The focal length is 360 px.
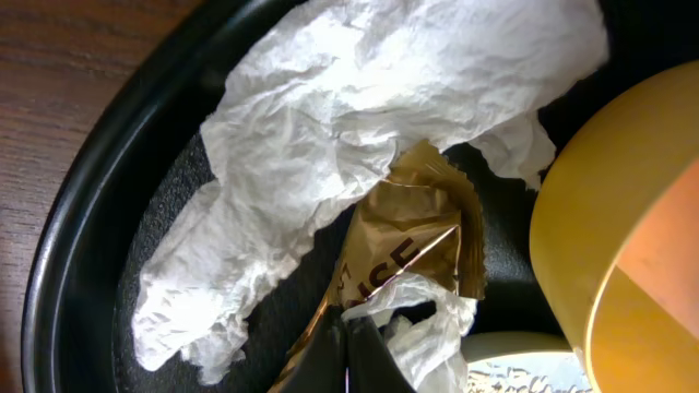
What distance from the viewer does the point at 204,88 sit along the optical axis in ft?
0.30

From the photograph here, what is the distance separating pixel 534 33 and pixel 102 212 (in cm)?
11.9

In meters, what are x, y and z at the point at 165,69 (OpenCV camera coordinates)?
(-0.043, -0.030, 0.083)

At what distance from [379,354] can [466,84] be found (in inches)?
2.45

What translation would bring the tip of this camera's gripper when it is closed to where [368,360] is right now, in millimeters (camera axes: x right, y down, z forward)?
(4, -4, -32)

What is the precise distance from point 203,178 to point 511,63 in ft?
0.30

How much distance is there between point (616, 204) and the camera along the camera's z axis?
3.37 inches

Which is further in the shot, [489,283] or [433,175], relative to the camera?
[489,283]

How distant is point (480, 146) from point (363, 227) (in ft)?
0.15

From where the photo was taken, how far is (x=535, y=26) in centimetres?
7.5

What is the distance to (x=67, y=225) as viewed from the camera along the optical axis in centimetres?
9.5

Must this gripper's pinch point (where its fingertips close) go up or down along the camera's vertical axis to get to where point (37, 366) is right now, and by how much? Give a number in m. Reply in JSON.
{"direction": "down", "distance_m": 0.020}

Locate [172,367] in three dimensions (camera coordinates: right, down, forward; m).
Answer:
(-0.070, 0.067, 0.138)

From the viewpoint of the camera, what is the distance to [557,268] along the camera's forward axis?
10.6 centimetres

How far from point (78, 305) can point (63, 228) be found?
0.03 meters

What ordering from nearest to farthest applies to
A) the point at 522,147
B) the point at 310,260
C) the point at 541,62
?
the point at 541,62 < the point at 522,147 < the point at 310,260

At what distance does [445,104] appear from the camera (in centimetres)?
8.6

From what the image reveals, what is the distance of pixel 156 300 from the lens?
0.326 feet

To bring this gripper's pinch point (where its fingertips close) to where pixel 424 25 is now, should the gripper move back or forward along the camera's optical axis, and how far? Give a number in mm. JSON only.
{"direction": "back", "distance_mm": 21}

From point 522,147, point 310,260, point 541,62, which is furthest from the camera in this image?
point 310,260

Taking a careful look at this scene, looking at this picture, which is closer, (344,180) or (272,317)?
(344,180)

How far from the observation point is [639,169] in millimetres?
84

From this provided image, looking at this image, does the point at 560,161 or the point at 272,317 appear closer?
the point at 560,161

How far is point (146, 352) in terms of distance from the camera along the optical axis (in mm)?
110

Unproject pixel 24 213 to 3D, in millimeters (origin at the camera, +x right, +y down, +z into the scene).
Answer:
(-104, 5, 112)

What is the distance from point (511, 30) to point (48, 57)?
0.12m

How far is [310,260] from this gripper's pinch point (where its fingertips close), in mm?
36
